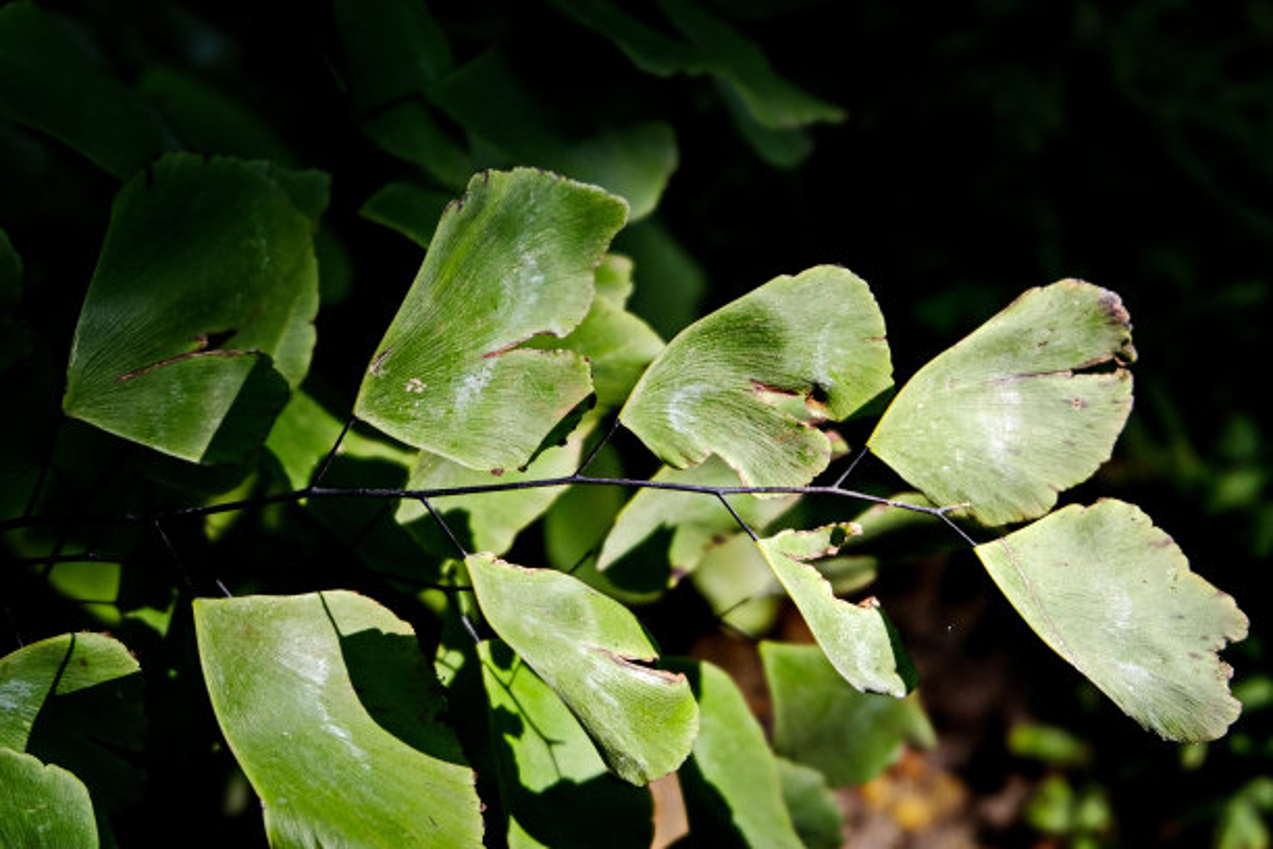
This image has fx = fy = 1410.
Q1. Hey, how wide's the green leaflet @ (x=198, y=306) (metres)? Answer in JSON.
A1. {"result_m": 0.029}

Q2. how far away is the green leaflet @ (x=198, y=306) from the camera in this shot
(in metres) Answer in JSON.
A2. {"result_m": 0.137}

